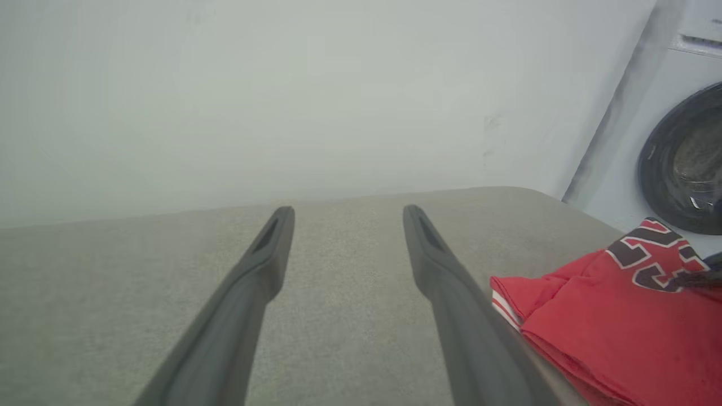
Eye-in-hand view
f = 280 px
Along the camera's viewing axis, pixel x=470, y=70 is 67.5 cm out.
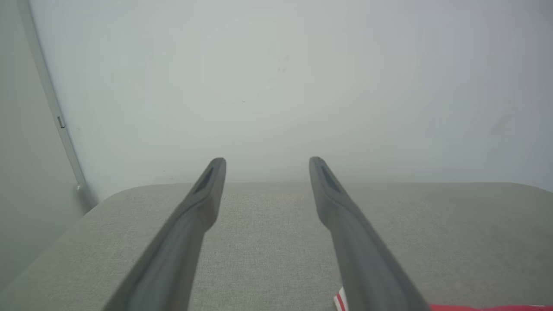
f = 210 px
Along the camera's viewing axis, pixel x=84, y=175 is 70.3 cm out.
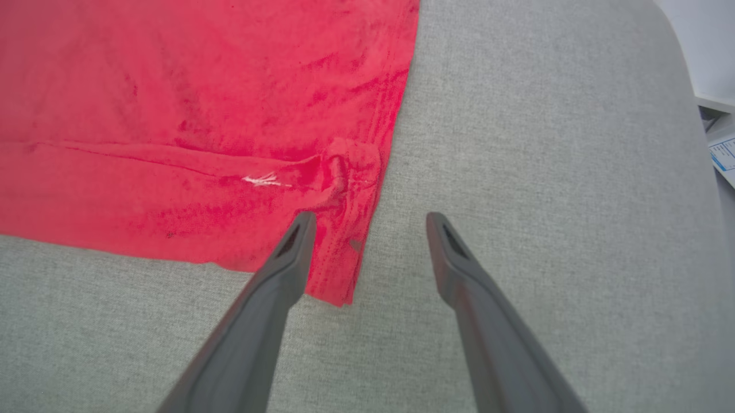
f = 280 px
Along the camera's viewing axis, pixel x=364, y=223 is 16.1 cm out.
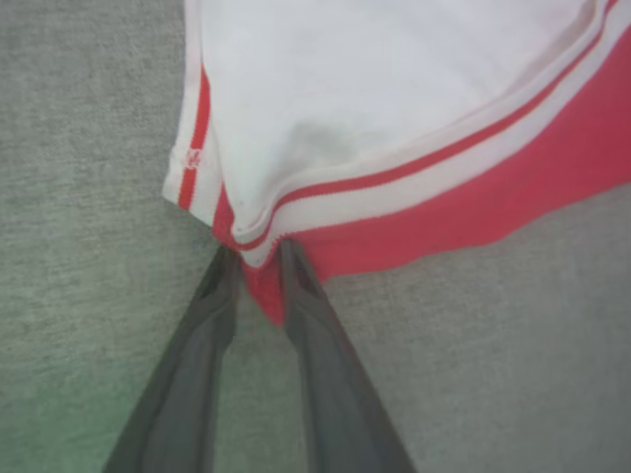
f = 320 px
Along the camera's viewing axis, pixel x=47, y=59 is 7.7 cm out.
